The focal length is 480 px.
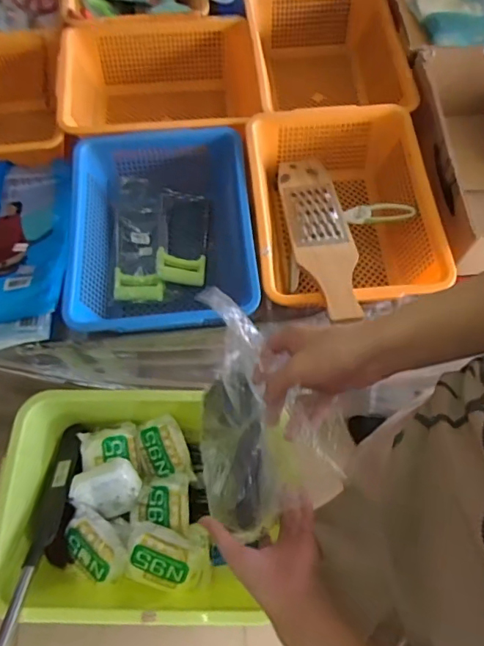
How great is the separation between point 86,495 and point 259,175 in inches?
26.19

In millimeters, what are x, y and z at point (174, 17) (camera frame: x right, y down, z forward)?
(-132, -601, 950)

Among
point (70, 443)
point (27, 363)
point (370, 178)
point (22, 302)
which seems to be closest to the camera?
point (22, 302)

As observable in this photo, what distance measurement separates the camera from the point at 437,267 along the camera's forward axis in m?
0.749

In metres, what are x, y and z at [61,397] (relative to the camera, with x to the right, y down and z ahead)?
(-0.343, 0.142, 0.919)

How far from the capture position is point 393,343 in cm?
42.2

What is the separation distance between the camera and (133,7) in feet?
3.576

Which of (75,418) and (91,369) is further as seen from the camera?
(75,418)

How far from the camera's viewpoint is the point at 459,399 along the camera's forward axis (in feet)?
1.315

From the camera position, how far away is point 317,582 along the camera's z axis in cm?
49.7

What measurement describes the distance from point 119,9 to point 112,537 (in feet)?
3.676

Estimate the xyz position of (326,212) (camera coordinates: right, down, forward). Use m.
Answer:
(0.139, -0.181, 0.793)

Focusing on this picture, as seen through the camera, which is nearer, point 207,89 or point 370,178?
point 370,178

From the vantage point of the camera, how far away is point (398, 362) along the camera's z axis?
42.7 cm

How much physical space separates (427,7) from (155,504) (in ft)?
4.301

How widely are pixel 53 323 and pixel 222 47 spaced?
0.666 m

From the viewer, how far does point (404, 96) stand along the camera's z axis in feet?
2.937

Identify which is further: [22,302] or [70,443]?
[70,443]

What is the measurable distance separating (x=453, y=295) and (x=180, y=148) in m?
0.608

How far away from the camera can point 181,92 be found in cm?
104.5

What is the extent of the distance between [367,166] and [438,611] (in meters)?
0.783

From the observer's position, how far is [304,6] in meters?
1.022

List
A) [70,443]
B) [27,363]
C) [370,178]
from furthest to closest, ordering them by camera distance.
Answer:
[70,443]
[370,178]
[27,363]
